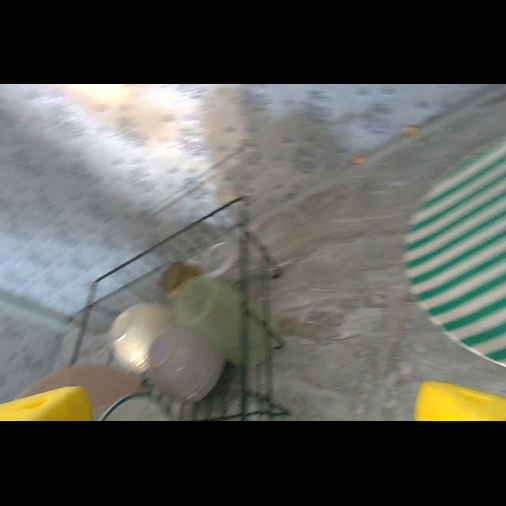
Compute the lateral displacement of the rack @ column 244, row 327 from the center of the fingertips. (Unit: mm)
left 5

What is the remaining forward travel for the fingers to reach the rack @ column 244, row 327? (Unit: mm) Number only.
220

